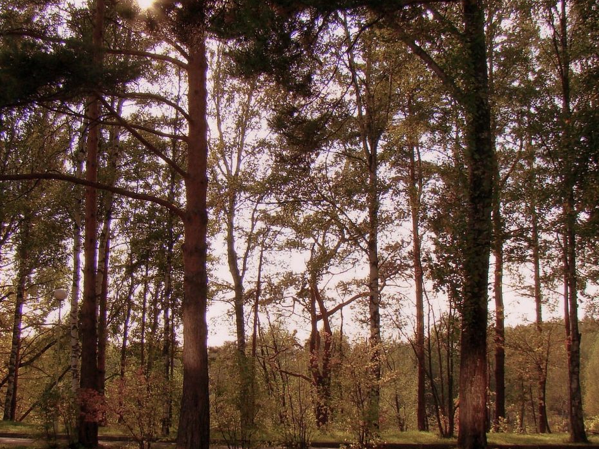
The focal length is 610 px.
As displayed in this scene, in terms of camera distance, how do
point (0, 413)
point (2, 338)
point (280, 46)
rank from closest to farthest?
point (280, 46) → point (2, 338) → point (0, 413)

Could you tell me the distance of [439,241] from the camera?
12797mm

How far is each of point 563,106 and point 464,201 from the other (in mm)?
4576

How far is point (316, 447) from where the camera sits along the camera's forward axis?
47.2 ft

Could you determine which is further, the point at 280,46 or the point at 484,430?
the point at 484,430

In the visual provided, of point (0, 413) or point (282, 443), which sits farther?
point (0, 413)

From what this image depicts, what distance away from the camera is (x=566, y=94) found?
1545 centimetres

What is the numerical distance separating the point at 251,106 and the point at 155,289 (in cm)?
817

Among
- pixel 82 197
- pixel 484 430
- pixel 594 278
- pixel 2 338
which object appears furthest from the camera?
pixel 2 338

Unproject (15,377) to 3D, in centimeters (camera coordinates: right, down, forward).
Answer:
(-1182, 637, 2450)

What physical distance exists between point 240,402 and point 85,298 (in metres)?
4.24

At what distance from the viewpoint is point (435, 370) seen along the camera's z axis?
46.4m

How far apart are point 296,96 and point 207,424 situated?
605 cm

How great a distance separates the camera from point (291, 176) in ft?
63.4

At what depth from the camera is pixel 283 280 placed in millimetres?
23501

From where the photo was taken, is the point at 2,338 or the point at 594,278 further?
the point at 2,338

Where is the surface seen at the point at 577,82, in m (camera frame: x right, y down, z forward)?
(4.42, -2.24, 10.02)

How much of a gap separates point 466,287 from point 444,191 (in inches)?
203

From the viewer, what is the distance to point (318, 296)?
76.7 ft

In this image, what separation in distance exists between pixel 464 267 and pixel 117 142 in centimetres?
1153

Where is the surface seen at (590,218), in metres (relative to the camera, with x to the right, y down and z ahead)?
(4.23, -0.08, 8.98)

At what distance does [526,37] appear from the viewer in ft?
62.9

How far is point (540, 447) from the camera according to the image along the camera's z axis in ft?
47.5
